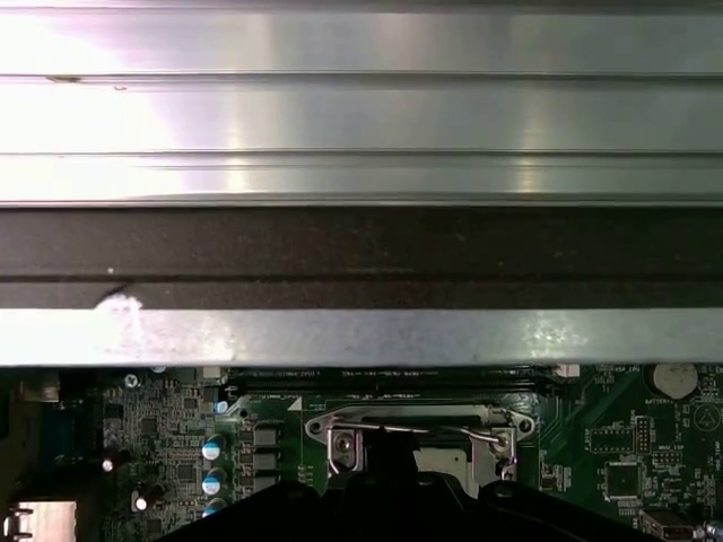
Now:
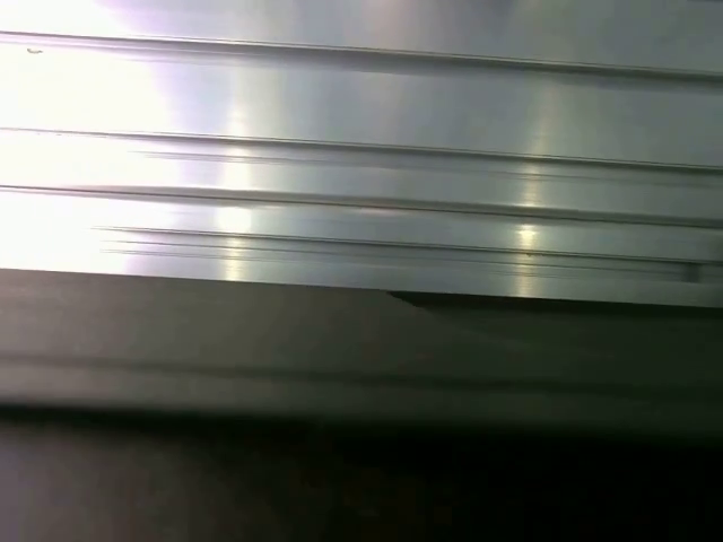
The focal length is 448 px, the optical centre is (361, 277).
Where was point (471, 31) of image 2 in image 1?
[465, 51]
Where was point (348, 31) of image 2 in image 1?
[365, 56]
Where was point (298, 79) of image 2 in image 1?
[326, 98]
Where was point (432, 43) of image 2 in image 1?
[433, 63]
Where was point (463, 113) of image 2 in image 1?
[462, 118]
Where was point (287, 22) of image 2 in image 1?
[314, 51]
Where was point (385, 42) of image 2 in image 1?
[396, 64]
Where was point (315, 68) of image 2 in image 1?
[339, 88]
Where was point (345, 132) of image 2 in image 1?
[366, 139]
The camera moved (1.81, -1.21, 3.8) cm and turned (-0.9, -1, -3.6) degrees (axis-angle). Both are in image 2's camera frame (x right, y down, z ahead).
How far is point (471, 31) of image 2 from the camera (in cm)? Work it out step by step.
Same point in image 1: (465, 51)
Lens distortion: small
With the camera's turn undone = (465, 51) rotated by (0.9, 1, 3.6) degrees = (489, 48)
Parallax in x = 489 − 471 = 18 px
Pixels from centre = 489 − 361 = 128 px
Depth = (focal length × move right − pixels from centre × move ahead) / parallax = (448 × 1.81 − 128 × 3.8) / 18 = (810.88 − 486.4) / 18 = 324.48 / 18 = 18.0 cm
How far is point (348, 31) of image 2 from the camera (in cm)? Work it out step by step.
Same point in image 1: (365, 56)
Lens distortion: small
With the camera's turn undone = (365, 56) rotated by (0.9, 1, 3.6) degrees = (387, 48)
Parallax in x = 387 − 348 = 39 px
Pixels from centre = 387 − 361 = 26 px
Depth = (focal length × move right − pixels from centre × move ahead) / parallax = (448 × 1.81 − 26 × 3.8) / 39 = (810.88 − 98.8) / 39 = 712.08 / 39 = 18.3 cm
